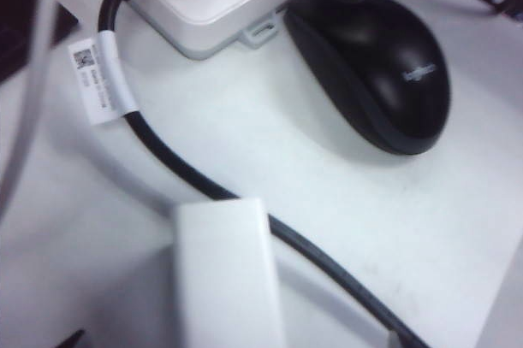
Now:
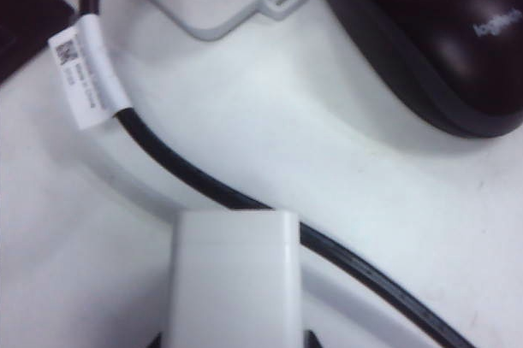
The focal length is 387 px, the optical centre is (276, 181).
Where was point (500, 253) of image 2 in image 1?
[416, 240]
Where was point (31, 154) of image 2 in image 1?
[37, 144]
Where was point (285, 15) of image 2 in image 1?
[259, 45]
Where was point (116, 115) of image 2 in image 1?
[124, 116]
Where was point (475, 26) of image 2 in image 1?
[404, 73]
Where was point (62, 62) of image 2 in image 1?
[78, 67]
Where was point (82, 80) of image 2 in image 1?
[96, 84]
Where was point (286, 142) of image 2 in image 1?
[260, 148]
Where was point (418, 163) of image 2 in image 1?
[360, 171]
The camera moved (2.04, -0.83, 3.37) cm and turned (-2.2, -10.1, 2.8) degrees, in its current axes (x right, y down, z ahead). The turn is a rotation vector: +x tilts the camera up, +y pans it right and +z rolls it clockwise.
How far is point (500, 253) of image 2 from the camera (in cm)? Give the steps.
In image 1: (416, 240)
Lens distortion: small
Corrected for the turn = (416, 240) rotated by (2.2, 10.1, -2.8) degrees = (501, 220)
Parallax in y = 220 - 253 = -33 px
Pixels from centre = 220 - 181 = 39 px
Depth = (focal length * move down - pixels from centre * move ahead) / parallax = (387 * (-0.83) - 39 * 3.37) / (-33) = (-321.21 - 131.43) / (-33) = -452.64 / (-33) = 13.7 cm
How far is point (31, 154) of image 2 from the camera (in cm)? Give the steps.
In image 1: (37, 144)
Lens distortion: small
Corrected for the turn = (37, 144) rotated by (2.2, 10.1, -2.8) degrees = (120, 142)
Parallax in x = 120 - 31 = 89 px
Pixels from centre = 120 - 276 = -156 px
Depth = (focal length * move right - pixels from centre * move ahead) / parallax = (387 * 2.04 - (-156) * 3.37) / 89 = (789.48 - (-525.72)) / 89 = 1315.2 / 89 = 14.8 cm
